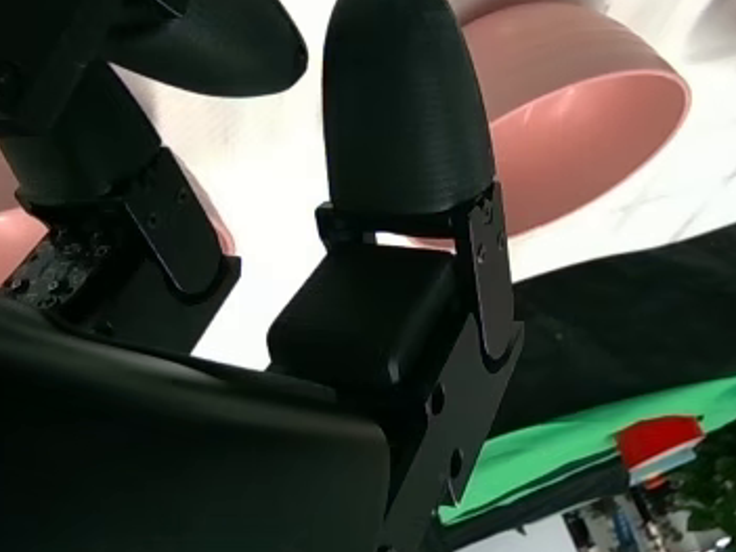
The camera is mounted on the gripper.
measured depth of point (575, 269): 32.4 inches.
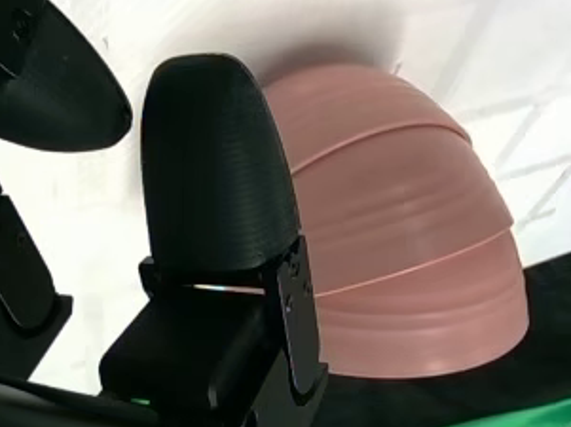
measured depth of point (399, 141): 11.4 inches.
